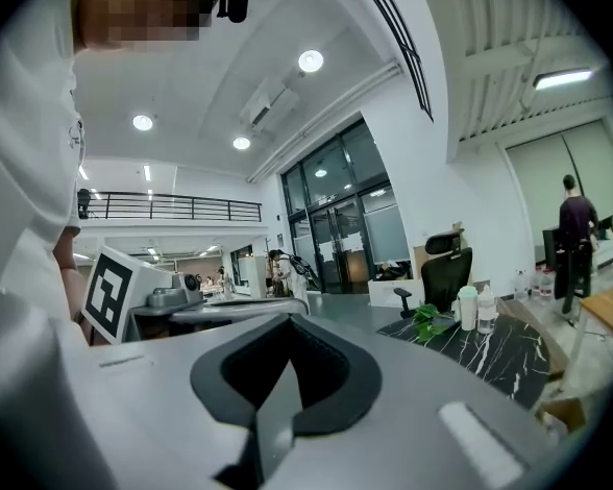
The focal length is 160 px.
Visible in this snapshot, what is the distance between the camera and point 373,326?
2.089 metres

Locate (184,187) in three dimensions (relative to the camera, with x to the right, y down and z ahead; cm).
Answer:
(-402.8, -190.4, 416.4)

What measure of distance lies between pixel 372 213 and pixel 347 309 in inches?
88.21

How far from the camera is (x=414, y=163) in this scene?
2.557m

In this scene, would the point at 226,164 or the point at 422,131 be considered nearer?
the point at 422,131

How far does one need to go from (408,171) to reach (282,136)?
392.5 centimetres

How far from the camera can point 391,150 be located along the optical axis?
9.251ft

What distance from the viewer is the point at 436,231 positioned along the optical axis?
246.5 cm

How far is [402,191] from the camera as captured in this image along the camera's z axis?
2.801 metres

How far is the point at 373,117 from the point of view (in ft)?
9.557

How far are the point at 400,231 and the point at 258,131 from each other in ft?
15.561

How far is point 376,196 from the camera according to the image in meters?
3.480

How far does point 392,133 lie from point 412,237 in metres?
2.208

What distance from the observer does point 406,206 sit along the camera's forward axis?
9.195 ft

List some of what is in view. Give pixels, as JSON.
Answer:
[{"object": "black office chair", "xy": [444, 272]}, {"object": "table", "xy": [496, 356]}]

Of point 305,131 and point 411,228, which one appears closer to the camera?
point 411,228

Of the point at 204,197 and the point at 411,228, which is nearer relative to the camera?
the point at 411,228

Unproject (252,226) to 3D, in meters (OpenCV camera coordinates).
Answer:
(-1.993, -0.676, 5.623)
